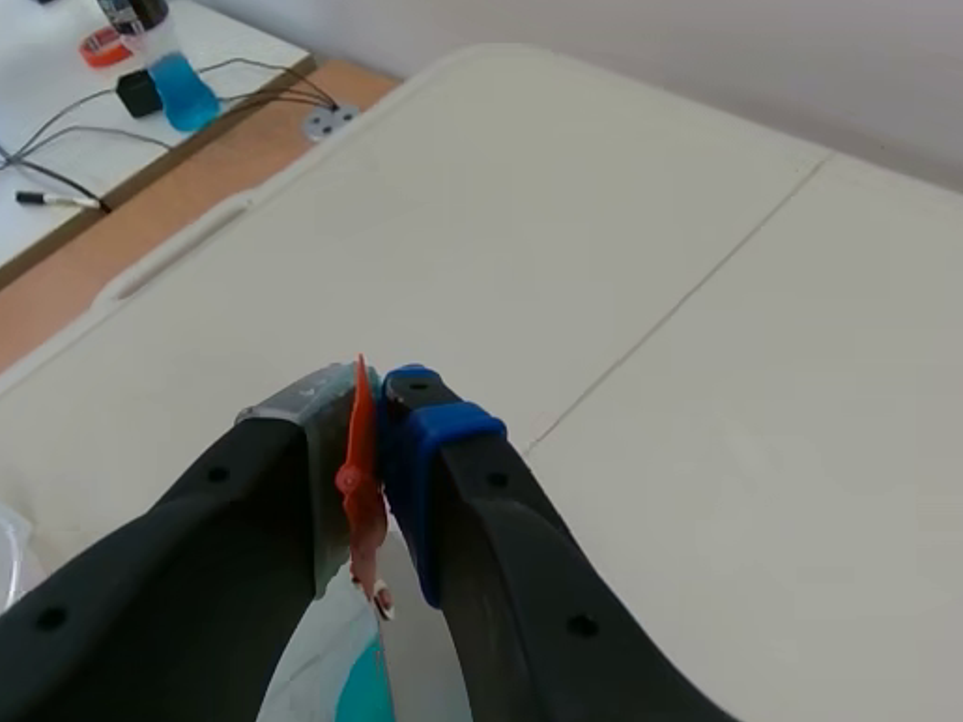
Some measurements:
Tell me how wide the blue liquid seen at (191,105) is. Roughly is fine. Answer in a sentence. I'd estimate 6 cm.
